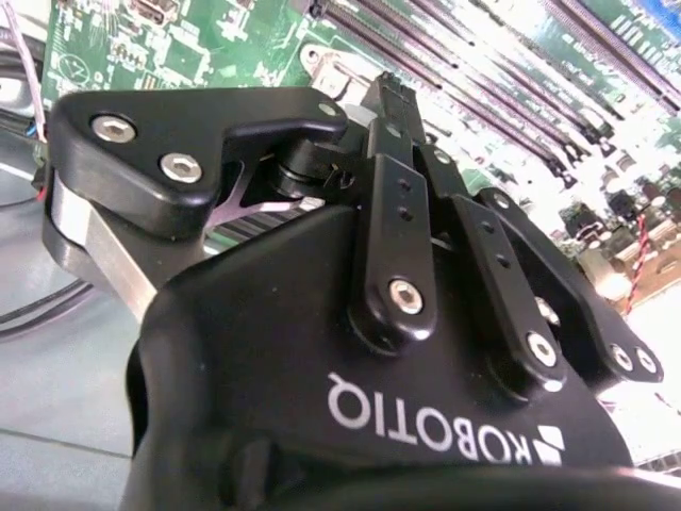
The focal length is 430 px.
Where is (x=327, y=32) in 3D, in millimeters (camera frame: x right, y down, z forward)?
(-5, -89, 169)

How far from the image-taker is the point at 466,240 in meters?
0.09

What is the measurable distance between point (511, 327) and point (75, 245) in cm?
8.2

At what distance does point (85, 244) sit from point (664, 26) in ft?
0.71

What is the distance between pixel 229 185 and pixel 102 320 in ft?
0.41

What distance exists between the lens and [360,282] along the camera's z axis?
0.07 m

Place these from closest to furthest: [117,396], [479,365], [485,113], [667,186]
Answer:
1. [479,365]
2. [117,396]
3. [485,113]
4. [667,186]

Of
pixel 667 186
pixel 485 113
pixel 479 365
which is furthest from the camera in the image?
pixel 667 186

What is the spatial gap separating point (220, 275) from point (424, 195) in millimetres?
49

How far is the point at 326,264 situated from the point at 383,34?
0.435 ft

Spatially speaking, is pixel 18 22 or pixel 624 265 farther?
pixel 624 265

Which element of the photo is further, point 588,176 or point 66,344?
point 588,176

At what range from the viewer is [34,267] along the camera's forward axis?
18.1 centimetres

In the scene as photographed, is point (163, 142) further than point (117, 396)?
No

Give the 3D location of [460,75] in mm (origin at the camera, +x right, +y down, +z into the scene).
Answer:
(51, -75, 177)

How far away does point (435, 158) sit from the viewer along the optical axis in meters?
0.12

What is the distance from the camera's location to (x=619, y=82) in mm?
180

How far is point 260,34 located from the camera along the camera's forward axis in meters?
0.17

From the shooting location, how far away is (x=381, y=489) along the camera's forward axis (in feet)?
0.15

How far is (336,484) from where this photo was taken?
1.75 inches

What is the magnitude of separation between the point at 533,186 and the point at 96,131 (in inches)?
8.09

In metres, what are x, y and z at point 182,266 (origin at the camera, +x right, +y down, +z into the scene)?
(-0.026, 0.002, 0.071)

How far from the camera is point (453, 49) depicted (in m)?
0.17
